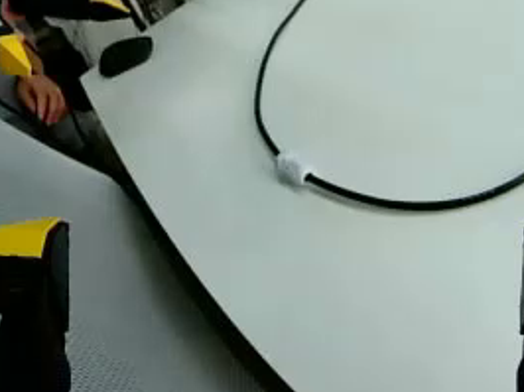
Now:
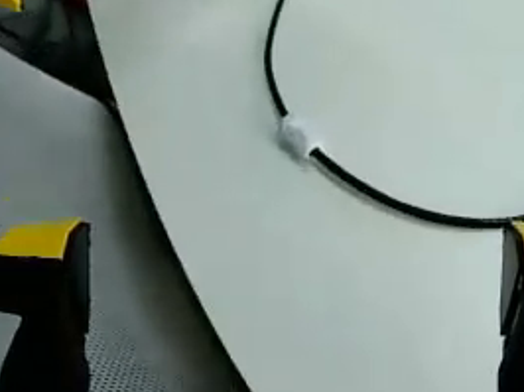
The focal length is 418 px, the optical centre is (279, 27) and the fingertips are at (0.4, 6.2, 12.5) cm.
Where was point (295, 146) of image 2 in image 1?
[291, 176]
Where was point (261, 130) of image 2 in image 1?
[259, 170]
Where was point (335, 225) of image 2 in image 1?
[336, 234]
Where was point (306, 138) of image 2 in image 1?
[299, 167]
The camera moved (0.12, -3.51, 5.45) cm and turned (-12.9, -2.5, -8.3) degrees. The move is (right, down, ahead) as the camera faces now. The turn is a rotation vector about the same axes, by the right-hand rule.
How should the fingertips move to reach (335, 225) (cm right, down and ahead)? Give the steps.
In image 1: (336, 234)
Lens distortion: significant, but it mostly cancels in the depth
Corrected for the turn = (336, 234) rotated by (12.9, 2.5, 8.3) degrees = (328, 135)
Shift in y = 135 - 225 = -90 px
Pixels from centre = 135 - 27 = 108 px
Depth = (focal length * move down - pixels from centre * move ahead) / shift = (418 * (-3.51) - 108 * 5.45) / (-90) = (-1467.18 - 588.6) / (-90) = -2055.78 / (-90) = 22.8 cm
Right of the camera: about 3.4 cm
Down from the camera: about 11.7 cm
From the fingertips = (right, down, depth) - fingertips = (3.4, 11.7, 22.8) - (0.4, 6.2, 12.5) = (3.0, 5.5, 10.3) cm
Would the fingertips close on that exact spot? no
